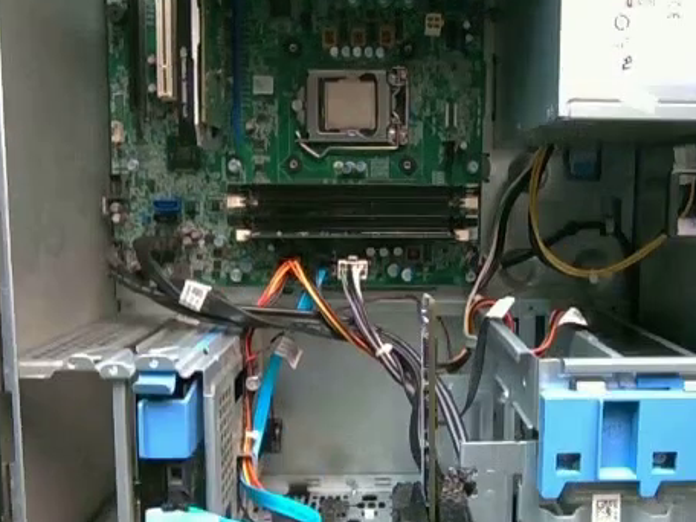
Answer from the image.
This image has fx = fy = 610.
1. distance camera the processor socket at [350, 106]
Roughly 39.6 centimetres from the viewpoint.
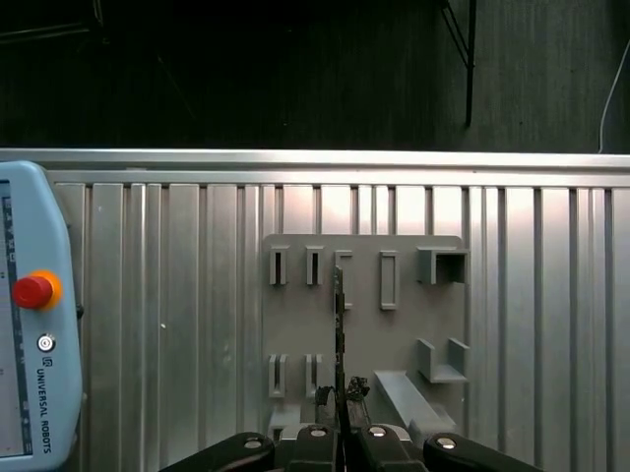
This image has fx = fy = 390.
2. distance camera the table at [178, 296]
Roughly 40.7 centimetres from the viewpoint.
